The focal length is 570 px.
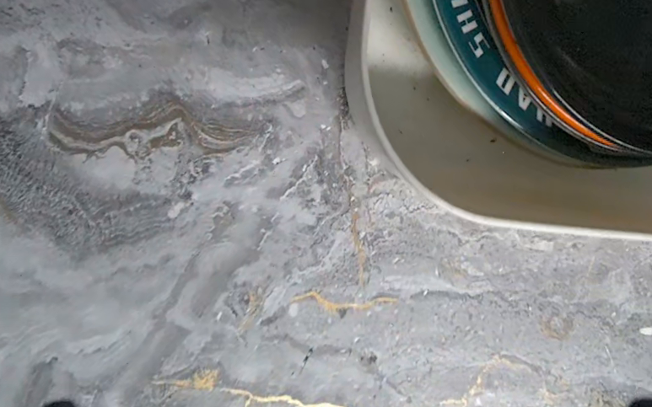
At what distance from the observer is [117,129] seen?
0.24 m

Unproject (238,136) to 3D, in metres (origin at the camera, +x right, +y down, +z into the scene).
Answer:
(-0.037, -0.029, 0.242)

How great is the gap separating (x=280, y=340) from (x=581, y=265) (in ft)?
0.47

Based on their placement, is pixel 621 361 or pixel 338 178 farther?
pixel 621 361

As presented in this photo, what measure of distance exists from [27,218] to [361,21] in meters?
0.15

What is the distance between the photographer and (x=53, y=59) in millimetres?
230

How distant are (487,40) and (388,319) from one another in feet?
0.40

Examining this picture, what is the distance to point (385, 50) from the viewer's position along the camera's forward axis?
0.24m

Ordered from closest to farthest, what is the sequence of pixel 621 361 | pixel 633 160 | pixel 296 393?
pixel 633 160 → pixel 296 393 → pixel 621 361

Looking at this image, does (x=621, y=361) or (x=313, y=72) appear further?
(x=621, y=361)

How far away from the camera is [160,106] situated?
0.24 metres

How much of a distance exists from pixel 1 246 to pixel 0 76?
63 mm

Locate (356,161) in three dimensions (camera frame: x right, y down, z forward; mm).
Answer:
(14, -19, 250)

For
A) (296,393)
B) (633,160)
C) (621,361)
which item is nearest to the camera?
(633,160)

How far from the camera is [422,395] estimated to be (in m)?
0.27

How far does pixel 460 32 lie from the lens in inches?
8.72

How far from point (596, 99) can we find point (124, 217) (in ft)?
0.63

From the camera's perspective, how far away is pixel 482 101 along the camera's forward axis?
0.740 ft

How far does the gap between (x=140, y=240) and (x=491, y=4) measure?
16.6cm

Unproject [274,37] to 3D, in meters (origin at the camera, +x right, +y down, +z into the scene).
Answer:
(-0.022, -0.069, 0.240)

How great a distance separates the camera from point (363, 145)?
0.818ft

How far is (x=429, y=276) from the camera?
260 mm

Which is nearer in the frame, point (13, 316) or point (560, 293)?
point (13, 316)
